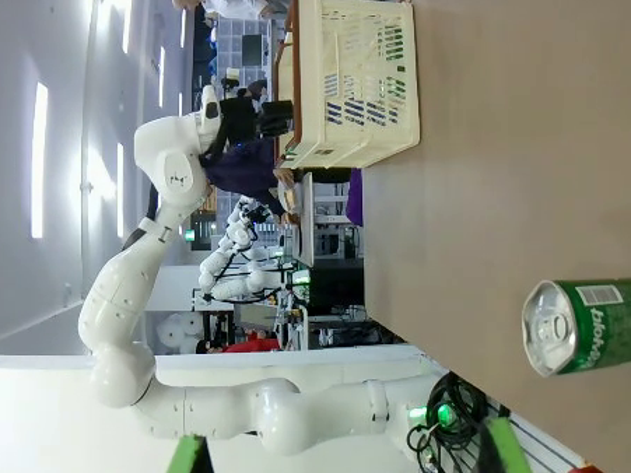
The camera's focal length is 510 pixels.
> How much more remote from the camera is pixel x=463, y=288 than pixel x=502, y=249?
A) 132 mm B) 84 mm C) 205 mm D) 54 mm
A
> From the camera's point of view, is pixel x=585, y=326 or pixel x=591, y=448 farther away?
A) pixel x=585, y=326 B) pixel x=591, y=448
B
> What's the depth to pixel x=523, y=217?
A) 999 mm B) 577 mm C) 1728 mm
B
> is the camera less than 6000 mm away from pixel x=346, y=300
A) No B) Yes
B
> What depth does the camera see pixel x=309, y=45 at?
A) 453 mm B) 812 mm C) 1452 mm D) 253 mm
B
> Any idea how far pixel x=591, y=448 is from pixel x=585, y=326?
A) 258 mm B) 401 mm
A
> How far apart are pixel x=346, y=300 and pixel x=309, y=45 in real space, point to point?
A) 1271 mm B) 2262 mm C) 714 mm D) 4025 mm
B
